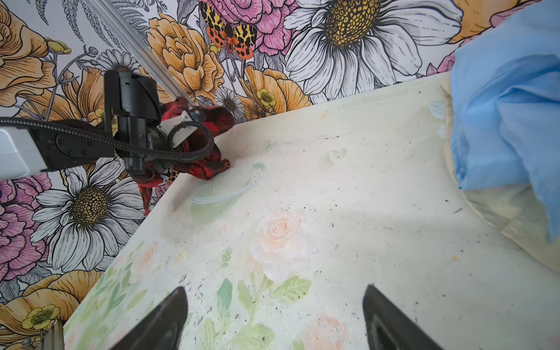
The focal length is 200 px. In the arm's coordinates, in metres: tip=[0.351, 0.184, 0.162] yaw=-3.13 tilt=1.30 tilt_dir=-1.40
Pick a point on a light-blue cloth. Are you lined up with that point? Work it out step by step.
Light-blue cloth: pixel (506, 68)
Where the gripper would land if lowered straight down: (355, 345)
Gap right in the image ≈ 0.212 m
Gap up in the image ≈ 0.169 m
Image right, in the arm's axes = (cos(yaw), sin(yaw)) = (cos(-3.13), sin(-3.13)) = (-1.000, -0.012)
Image up, in the arm's axes = (-sin(yaw), cos(yaw)) = (0.012, -1.000)
Move = gap right × image right + gap up × image up = 0.212 × (-1.000, -0.012) + 0.169 × (0.012, -1.000) = (-0.210, -0.172) m
New position = tip + move = (0.351, 0.184) + (-0.210, -0.172) = (0.141, 0.012) m
Distance to move = √((-0.210)² + (-0.172)²) = 0.271 m
Lined up (within 0.02 m)? 0.271 ≥ 0.02, so no
